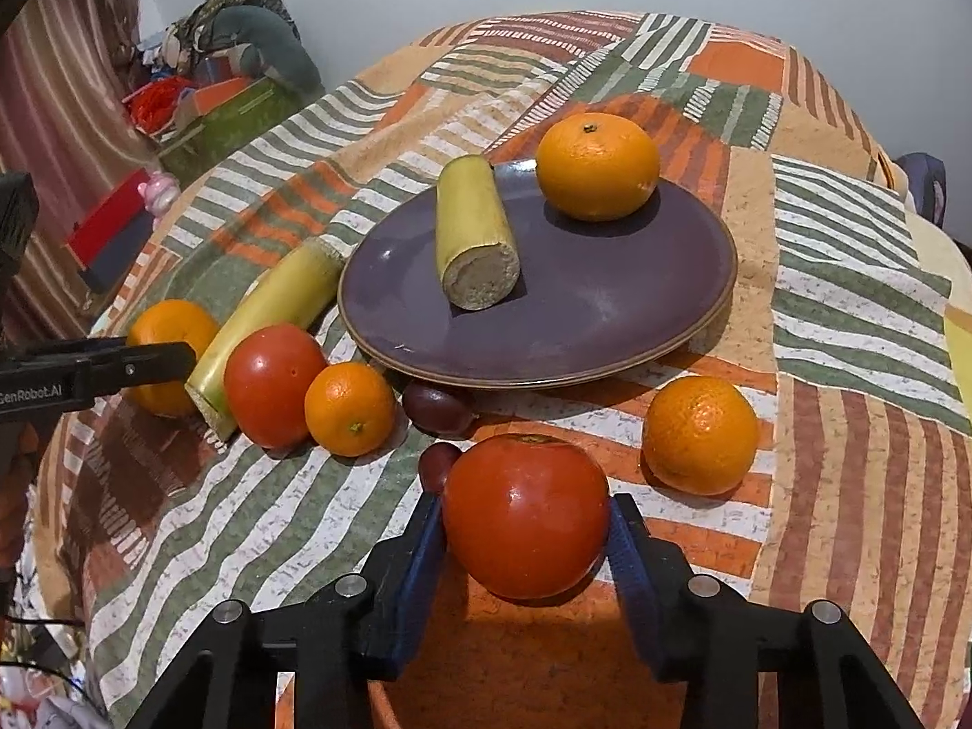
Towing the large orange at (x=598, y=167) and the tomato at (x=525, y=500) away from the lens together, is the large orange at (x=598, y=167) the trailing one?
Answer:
No.
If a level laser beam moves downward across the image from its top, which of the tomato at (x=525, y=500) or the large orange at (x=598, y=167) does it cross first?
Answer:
The large orange.
